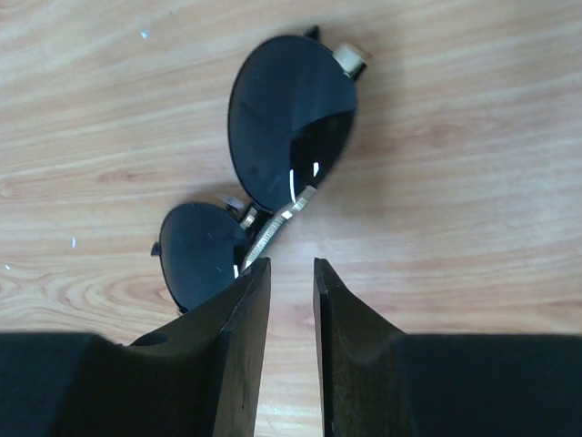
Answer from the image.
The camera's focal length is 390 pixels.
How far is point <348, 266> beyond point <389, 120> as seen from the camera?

3.0 cm

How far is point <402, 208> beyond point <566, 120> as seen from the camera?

3.0 cm

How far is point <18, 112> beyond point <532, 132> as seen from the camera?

6.7 cm

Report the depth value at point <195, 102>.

17.0 cm

